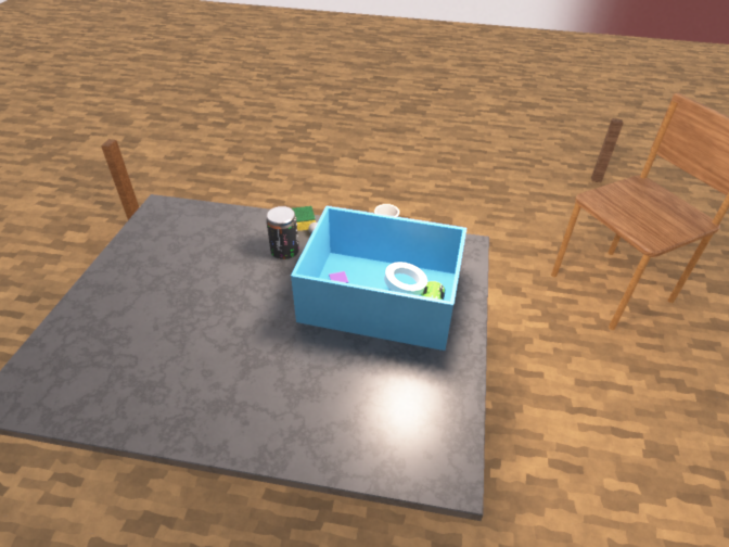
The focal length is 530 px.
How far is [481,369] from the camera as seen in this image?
131.2 centimetres

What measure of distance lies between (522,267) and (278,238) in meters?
1.497

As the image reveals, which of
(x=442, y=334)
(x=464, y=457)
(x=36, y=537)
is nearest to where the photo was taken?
(x=464, y=457)

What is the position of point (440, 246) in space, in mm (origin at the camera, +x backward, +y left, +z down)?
(-1508, -218, -76)

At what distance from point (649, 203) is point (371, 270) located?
140.5cm

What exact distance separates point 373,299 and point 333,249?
368 millimetres

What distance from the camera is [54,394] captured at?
1.251 meters

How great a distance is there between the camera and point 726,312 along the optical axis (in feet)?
7.917

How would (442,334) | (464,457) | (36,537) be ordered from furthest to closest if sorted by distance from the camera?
(36,537)
(442,334)
(464,457)

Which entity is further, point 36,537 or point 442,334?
point 36,537

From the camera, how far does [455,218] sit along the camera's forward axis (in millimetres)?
2912

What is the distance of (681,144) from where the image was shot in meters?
2.183

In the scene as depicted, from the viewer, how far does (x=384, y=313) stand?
1315 millimetres

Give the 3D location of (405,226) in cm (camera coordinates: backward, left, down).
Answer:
(-149.0, -11.4, -13.2)

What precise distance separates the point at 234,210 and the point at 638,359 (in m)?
1.736

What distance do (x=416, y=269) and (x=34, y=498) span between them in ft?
4.807

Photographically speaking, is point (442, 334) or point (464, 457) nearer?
point (464, 457)

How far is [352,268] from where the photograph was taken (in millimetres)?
1576

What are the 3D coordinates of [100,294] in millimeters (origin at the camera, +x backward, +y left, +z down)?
(-1490, 731, 59)

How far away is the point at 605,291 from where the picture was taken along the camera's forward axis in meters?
2.505

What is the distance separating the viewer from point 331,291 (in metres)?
1.309

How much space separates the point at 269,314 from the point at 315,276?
6.53 inches
